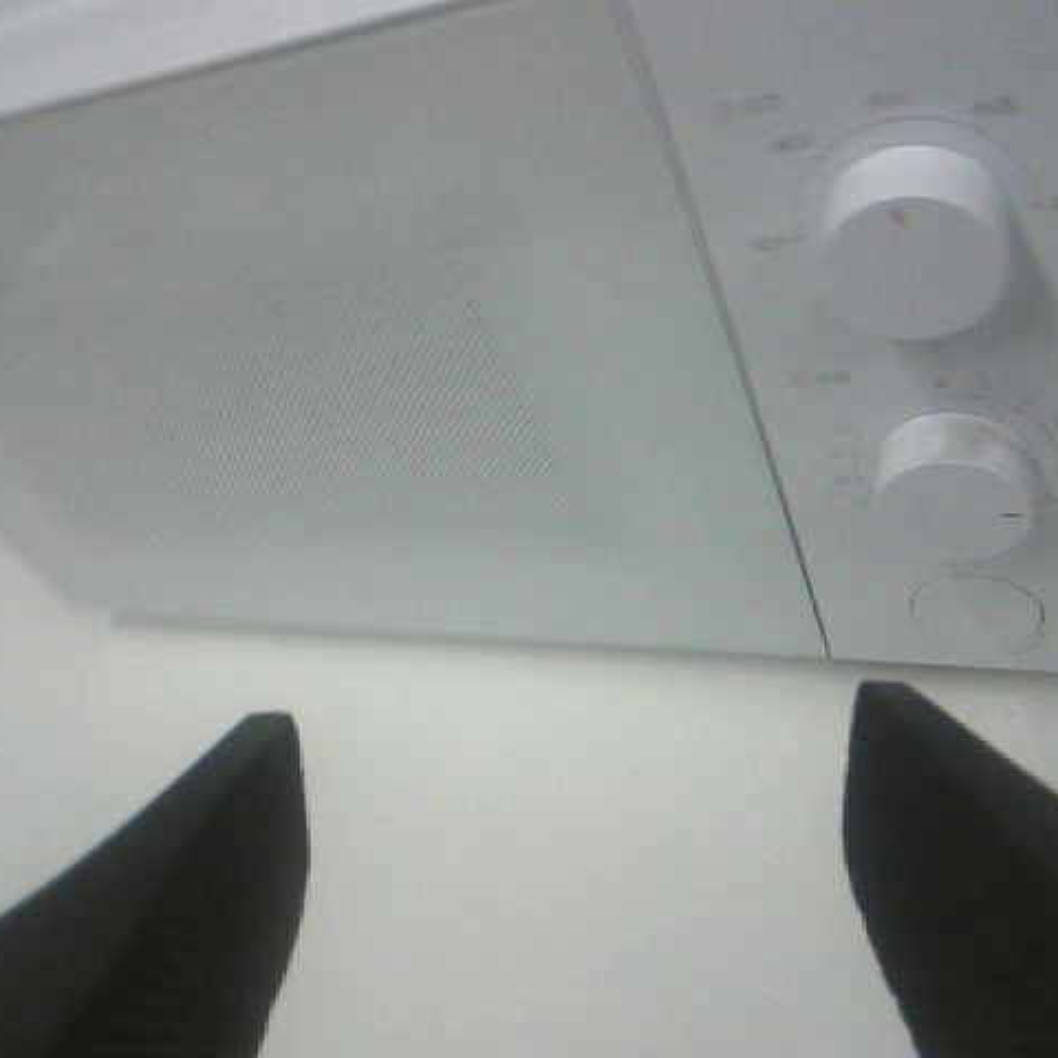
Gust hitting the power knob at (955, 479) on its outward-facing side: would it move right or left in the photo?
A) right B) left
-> B
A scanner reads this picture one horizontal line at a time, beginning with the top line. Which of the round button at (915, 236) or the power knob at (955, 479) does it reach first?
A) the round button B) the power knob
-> A
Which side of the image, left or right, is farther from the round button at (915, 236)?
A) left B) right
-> A
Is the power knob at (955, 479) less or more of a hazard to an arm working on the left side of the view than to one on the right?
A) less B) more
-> A
